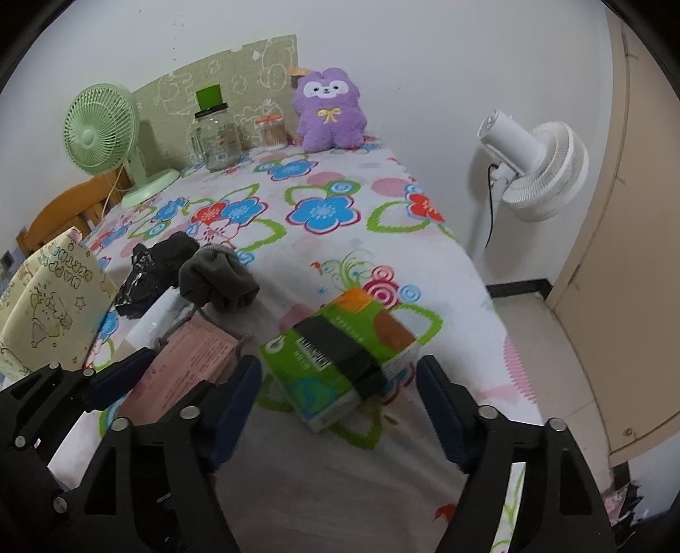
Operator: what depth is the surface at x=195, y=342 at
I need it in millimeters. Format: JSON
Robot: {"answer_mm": 142}
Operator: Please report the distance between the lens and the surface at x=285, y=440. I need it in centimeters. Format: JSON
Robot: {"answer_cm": 12.2}
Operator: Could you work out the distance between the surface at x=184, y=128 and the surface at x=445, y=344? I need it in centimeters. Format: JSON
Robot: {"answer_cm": 73.6}
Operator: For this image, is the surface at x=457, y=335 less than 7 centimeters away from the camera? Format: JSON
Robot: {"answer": false}
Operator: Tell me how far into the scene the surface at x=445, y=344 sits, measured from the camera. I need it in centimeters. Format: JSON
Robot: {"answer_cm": 15.4}
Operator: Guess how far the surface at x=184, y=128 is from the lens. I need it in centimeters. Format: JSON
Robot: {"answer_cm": 49.5}
